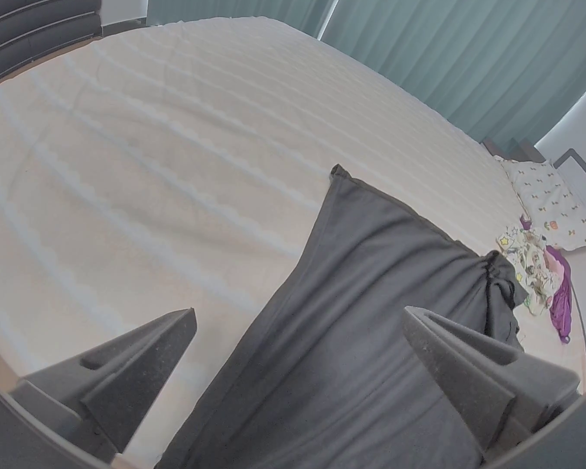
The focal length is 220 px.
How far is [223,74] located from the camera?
39.4 cm

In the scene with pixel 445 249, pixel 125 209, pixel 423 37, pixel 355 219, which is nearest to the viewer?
pixel 125 209

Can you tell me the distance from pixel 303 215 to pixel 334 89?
1.600ft

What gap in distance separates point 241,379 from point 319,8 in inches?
67.14

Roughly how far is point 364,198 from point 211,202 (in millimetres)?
223

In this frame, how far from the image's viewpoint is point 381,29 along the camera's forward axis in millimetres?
974

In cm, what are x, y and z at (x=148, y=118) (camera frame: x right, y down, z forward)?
(-21.3, -16.3, 26.5)

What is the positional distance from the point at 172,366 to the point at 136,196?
0.660 ft

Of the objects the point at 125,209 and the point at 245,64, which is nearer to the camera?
the point at 125,209

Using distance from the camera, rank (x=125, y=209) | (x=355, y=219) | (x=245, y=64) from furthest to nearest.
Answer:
1. (x=245, y=64)
2. (x=355, y=219)
3. (x=125, y=209)

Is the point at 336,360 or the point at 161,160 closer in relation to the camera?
the point at 336,360

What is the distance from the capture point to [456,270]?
0.34m

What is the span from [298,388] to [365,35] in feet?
5.48

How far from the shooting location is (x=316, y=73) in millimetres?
583

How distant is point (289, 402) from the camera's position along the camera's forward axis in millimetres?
171

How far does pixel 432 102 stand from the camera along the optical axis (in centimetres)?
121.1

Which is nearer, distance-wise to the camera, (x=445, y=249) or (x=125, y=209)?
(x=125, y=209)

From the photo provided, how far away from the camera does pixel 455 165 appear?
2.058ft

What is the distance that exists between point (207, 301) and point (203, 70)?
1.486 feet

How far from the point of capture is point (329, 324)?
222mm

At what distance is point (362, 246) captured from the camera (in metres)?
0.29

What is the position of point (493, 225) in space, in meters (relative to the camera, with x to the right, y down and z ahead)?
(0.580, -0.008, 0.519)

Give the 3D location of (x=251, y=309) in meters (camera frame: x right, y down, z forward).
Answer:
(-0.038, 0.070, 0.206)
